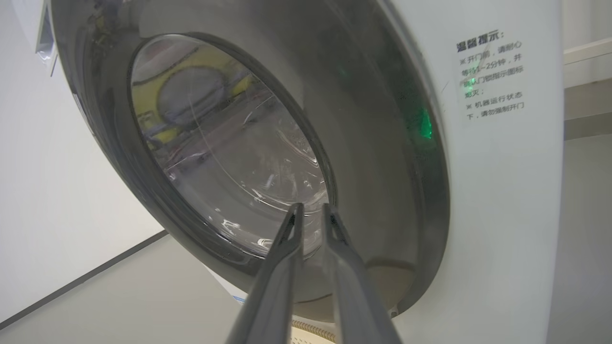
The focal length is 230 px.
Q: Does the washing machine at (438, 81) have to move left or right to be centred horizontally in the picture?
A: Left
Q: In the camera's frame, what displacement brings the printed notice at (491, 72) to where the washing machine at (438, 81) is? Give left/right, up/down and forward/back.
A: 2.1 cm to the left, then 0.2 cm down, then 1.0 cm forward
